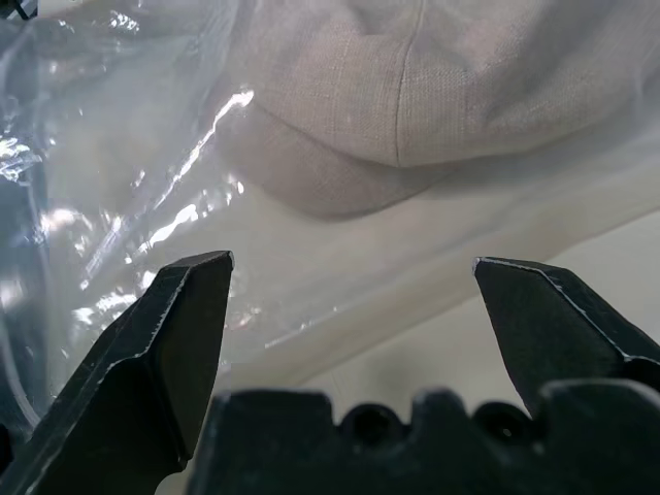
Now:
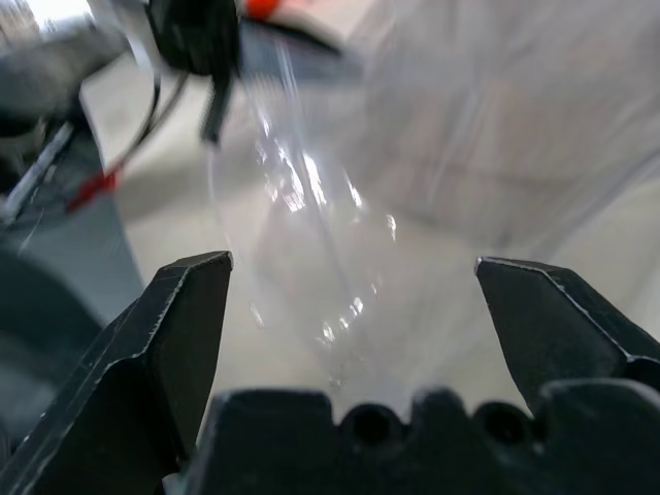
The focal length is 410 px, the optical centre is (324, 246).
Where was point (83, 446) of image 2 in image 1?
on the gripper
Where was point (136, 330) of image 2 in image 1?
on the gripper
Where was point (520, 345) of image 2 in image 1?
on the gripper
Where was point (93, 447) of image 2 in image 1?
on the gripper
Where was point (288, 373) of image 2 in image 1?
hidden
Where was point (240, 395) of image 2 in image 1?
on the gripper
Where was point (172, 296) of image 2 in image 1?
on the gripper
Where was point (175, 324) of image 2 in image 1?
on the gripper
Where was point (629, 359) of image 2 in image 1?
on the gripper
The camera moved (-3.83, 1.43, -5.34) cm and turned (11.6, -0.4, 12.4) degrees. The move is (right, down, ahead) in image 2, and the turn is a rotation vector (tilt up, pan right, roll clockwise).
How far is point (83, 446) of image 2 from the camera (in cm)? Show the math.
Match in image 1: it moves with the camera, so can't triangulate
Depth by eye ≈ 5.1 cm
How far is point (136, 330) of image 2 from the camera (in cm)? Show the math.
Match in image 1: it moves with the camera, so can't triangulate
Depth by eye ≈ 6.1 cm
